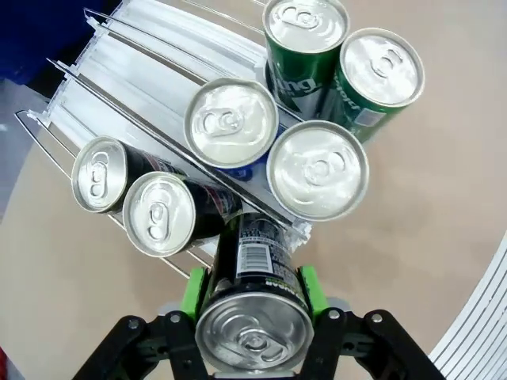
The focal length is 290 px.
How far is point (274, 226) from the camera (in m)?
0.181
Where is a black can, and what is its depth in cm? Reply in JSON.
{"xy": [108, 165], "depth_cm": 16.6}
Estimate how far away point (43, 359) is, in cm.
31.0
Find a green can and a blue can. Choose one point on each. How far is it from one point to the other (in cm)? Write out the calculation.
Green can: pixel (306, 31), depth ~ 14.7 cm
Blue can: pixel (231, 116), depth ~ 14.9 cm
Offset in the image plane ~ 6.9 cm
Depth offset = 14.9 - 14.7 = 0.2 cm
Total distance = sqrt(offset in the image plane**2 + depth offset**2) = sqrt(6.9**2 + 0.2**2) = 6.9 cm
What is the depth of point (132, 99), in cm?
30.2
